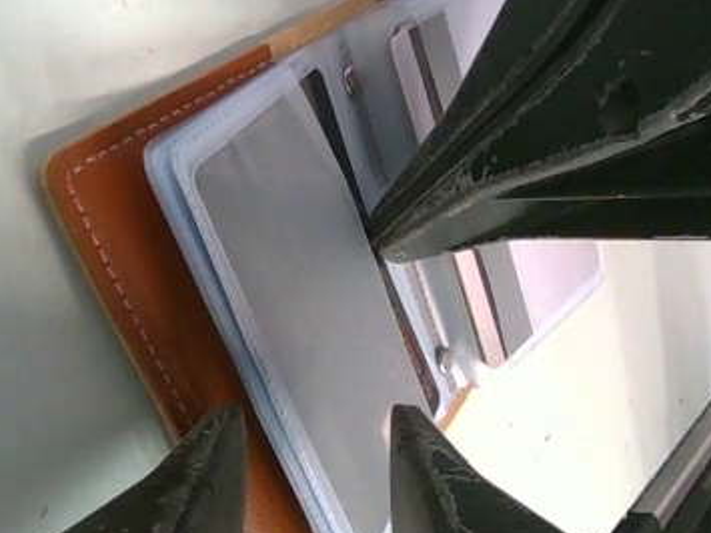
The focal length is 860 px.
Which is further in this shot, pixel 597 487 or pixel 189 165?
pixel 597 487

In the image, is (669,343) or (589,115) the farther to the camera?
(669,343)

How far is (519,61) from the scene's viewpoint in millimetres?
144

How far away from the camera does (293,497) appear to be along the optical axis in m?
0.167

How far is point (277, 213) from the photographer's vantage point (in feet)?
0.523

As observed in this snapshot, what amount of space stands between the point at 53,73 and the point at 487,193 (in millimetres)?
78

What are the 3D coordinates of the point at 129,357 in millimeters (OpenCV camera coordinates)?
(-38, 15, 141)

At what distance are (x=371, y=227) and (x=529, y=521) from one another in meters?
0.104

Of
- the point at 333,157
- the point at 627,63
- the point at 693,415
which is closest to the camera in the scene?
the point at 627,63

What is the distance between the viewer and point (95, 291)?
0.137 metres

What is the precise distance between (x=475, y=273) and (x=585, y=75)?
8.6 cm

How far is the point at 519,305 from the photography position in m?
0.223

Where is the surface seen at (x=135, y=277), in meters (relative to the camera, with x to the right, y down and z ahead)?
(-0.036, 0.002, 0.140)

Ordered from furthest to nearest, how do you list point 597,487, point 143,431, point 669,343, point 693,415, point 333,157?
1. point 693,415
2. point 669,343
3. point 597,487
4. point 333,157
5. point 143,431

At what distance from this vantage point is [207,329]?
15.1 centimetres

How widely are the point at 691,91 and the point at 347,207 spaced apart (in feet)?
0.274

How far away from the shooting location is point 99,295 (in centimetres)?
13.6

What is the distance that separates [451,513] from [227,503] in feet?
0.122

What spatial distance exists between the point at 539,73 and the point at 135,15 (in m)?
0.068

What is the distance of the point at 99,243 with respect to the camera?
134mm

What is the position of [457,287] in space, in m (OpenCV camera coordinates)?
(0.024, 0.005, 0.210)

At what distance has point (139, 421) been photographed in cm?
14.5

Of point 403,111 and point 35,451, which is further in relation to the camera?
point 403,111
